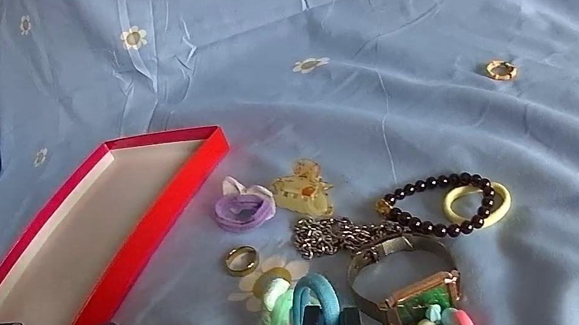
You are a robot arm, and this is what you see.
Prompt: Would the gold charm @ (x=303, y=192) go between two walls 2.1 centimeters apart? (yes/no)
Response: No

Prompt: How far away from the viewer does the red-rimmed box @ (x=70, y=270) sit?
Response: Close to 31 centimeters.

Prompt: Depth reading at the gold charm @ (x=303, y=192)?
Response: Roughly 25 centimeters.

